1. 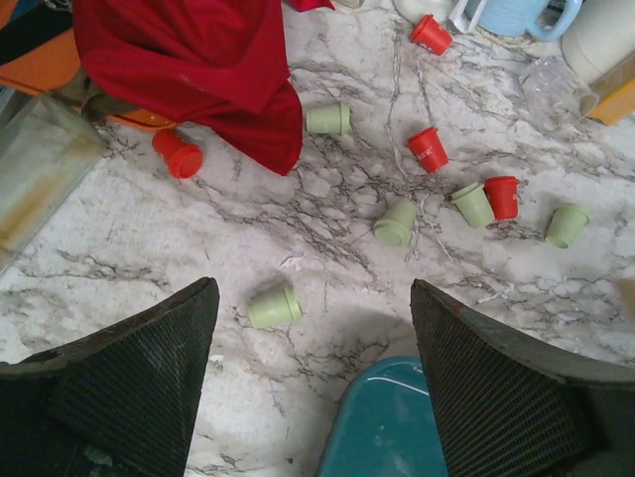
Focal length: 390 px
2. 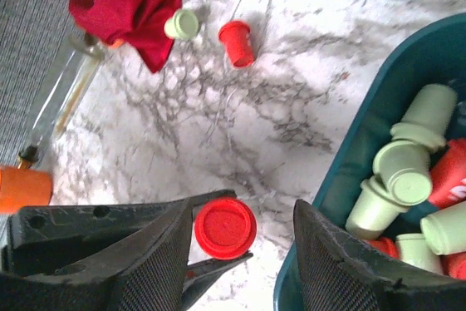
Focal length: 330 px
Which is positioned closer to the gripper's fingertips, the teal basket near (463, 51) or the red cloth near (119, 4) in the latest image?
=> teal basket
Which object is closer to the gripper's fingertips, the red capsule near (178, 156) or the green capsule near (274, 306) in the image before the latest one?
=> green capsule
